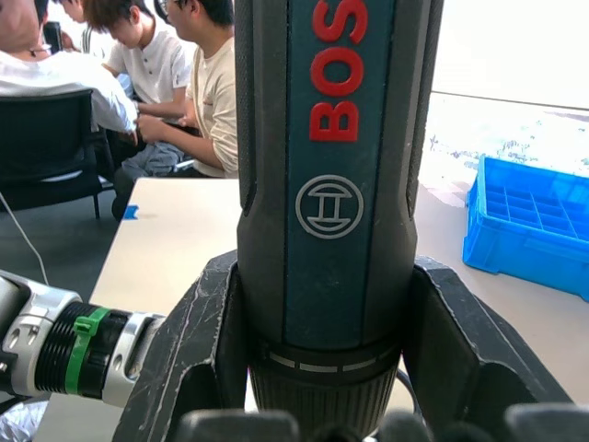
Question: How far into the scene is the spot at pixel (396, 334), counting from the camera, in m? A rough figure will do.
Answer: about 0.08 metres

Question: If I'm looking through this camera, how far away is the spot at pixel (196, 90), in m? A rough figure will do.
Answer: about 1.11 metres

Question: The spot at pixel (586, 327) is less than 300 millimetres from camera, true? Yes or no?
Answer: no

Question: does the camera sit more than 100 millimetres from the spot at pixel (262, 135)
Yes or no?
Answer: no

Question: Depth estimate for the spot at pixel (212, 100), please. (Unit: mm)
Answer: about 1045 millimetres

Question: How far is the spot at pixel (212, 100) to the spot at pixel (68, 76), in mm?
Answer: about 449 millimetres

